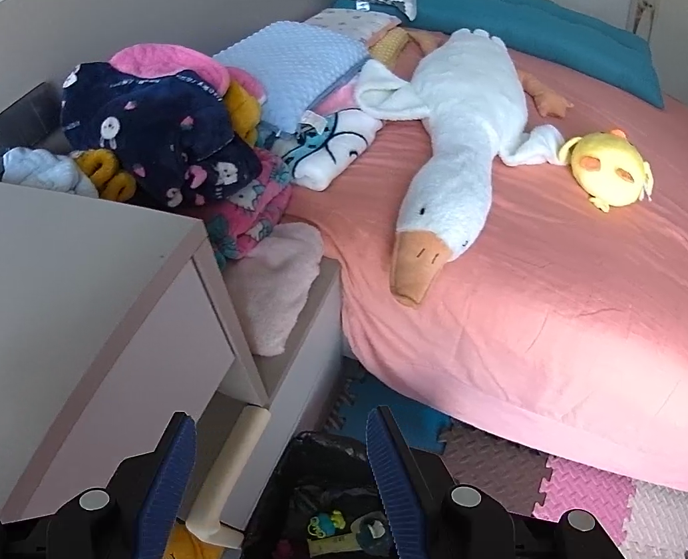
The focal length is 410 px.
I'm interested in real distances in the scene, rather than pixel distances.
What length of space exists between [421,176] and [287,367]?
0.361m

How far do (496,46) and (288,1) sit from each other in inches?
27.39

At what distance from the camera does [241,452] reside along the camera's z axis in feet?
1.546

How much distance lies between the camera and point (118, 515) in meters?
0.063

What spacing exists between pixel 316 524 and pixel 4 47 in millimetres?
1057

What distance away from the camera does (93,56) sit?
1.862 feet

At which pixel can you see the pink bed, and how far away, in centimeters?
(615, 303), 58.6 centimeters

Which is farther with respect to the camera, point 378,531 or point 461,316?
point 378,531

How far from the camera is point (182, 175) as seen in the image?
478 millimetres

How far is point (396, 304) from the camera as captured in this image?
681 mm

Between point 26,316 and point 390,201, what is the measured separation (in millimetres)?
578

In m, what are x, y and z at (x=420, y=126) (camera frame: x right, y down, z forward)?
(0.181, -0.344, 0.871)

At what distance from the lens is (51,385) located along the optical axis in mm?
192

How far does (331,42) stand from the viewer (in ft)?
2.772

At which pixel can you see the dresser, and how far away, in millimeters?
(29, 297), 236 millimeters

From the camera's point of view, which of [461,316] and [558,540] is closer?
[558,540]

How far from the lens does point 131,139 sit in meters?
0.454

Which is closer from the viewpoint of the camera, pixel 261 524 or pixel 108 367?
pixel 108 367

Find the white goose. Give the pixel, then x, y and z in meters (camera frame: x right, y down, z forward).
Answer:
[448,157], at (0.178, -0.203, 0.645)

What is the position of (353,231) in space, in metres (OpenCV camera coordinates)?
(0.016, -0.077, 0.664)
